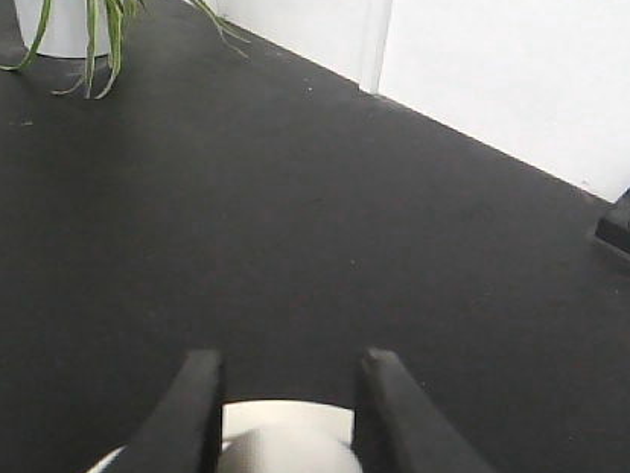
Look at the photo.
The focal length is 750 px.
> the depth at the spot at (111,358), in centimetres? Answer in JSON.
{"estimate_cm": 55.3}
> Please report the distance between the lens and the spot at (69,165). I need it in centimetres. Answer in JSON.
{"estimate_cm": 80.9}
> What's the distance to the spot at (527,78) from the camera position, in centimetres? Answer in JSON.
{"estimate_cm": 91.0}
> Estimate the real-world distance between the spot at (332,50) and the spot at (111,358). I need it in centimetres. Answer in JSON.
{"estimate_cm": 74.3}
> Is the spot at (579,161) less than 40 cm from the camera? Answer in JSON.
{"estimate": false}
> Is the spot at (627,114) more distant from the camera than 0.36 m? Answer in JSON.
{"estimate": true}
